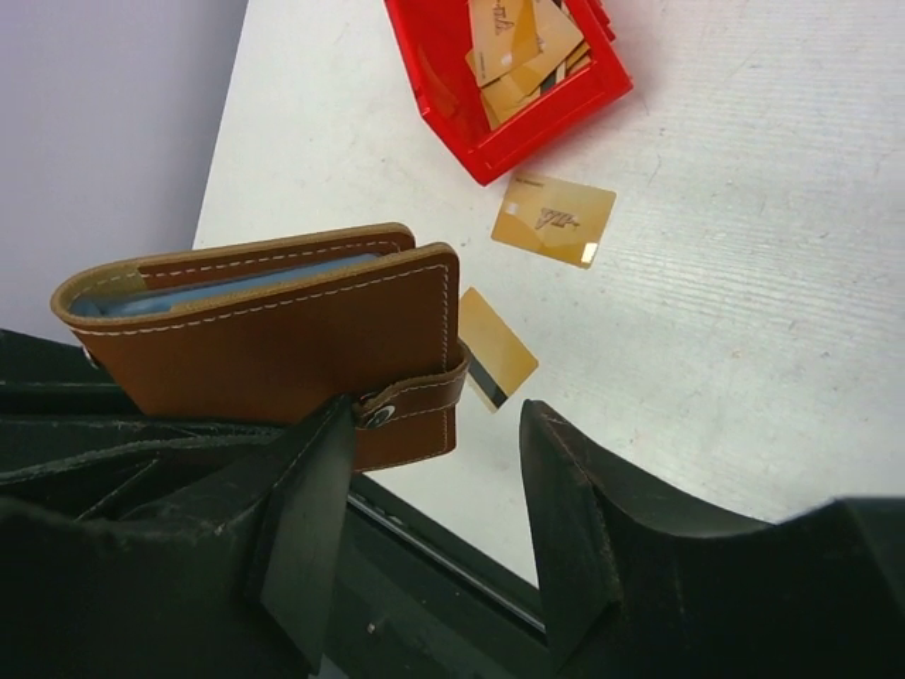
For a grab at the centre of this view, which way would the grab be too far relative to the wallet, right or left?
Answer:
right
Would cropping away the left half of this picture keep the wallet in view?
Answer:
no
